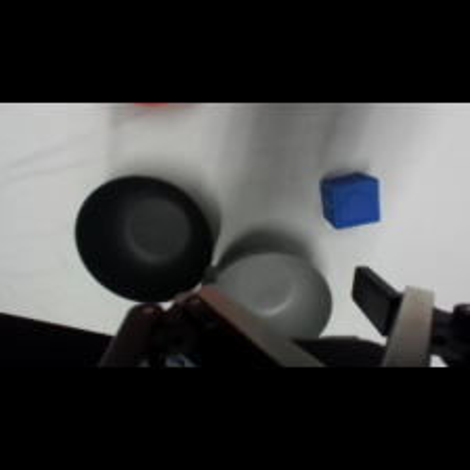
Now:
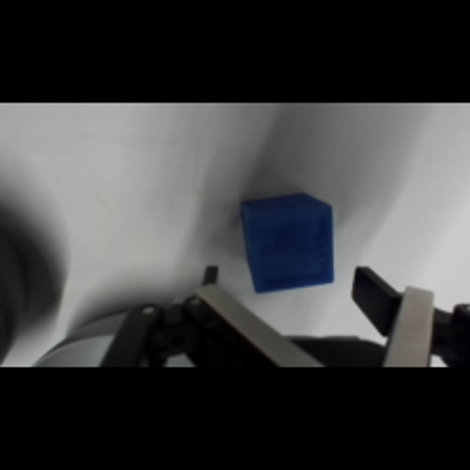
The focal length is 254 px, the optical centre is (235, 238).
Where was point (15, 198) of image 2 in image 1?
[202, 186]
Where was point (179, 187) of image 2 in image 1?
[287, 175]
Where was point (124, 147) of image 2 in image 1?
[259, 155]
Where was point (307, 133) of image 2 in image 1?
[361, 139]
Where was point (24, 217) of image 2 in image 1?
[205, 196]
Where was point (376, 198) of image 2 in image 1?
[404, 173]
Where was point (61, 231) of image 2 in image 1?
[223, 203]
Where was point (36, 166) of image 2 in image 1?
[214, 168]
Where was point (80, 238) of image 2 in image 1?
[232, 206]
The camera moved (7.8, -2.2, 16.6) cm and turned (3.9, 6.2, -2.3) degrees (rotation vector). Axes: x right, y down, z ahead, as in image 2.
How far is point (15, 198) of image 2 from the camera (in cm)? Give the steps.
Match in image 1: (202, 186)
Lens distortion: small
With the camera's turn undone = (202, 186) rotated by (-3.9, -6.2, 2.3) degrees = (176, 201)
Parallax in x = 176 - 15 = 161 px
Pixels from centre = 176 - 235 = -59 px
Depth = (focal length * move right - pixels from centre * move ahead) / parallax = (254 * 7.8 - (-59) * 16.6) / 161 = (1981.2 - (-979.4)) / 161 = 2960.6 / 161 = 18.4 cm
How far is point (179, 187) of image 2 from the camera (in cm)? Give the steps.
Match in image 1: (287, 175)
Lens distortion: small
With the camera's turn undone = (287, 175) rotated by (-3.9, -6.2, 2.3) degrees = (260, 195)
Parallax in x = 260 - 179 = 81 px
Pixels from centre = 260 - 235 = 25 px
Depth = (focal length * move right - pixels from centre * move ahead) / parallax = (254 * 7.8 - 25 * 16.6) / 81 = (1981.2 - 415) / 81 = 1566.2 / 81 = 19.3 cm
